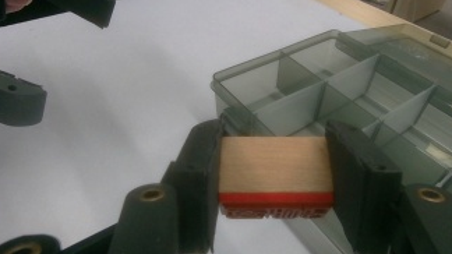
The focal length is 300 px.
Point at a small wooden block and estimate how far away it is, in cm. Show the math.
Location: (276, 183)
Endpoints: (276, 137), (276, 217)
Apparent size = 217 − 137 = 80 px
True size ≈ 2.4 cm
Distance from the camera = focal length × true size / apparent size = 300 × 2.4 / 80 = 9.0 cm
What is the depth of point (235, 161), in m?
0.091
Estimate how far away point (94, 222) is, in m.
0.182
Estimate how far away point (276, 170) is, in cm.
8.8
